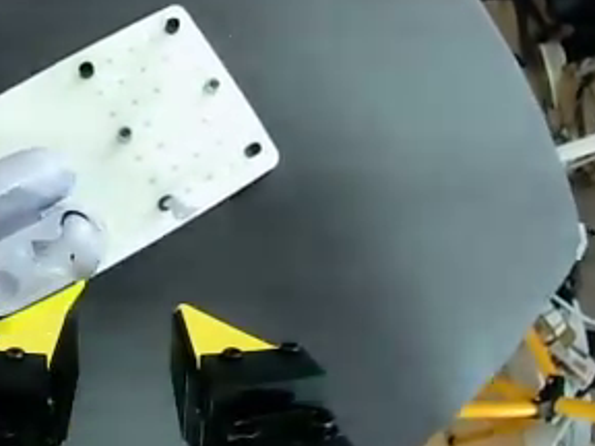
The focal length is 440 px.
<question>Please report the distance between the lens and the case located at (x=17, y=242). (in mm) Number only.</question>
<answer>109</answer>
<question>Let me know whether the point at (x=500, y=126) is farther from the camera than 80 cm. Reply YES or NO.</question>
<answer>NO.</answer>
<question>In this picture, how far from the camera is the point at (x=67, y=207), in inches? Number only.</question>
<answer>4.6</answer>
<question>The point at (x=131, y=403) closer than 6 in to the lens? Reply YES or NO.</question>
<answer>NO.</answer>
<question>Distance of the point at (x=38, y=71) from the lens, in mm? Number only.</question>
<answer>282</answer>
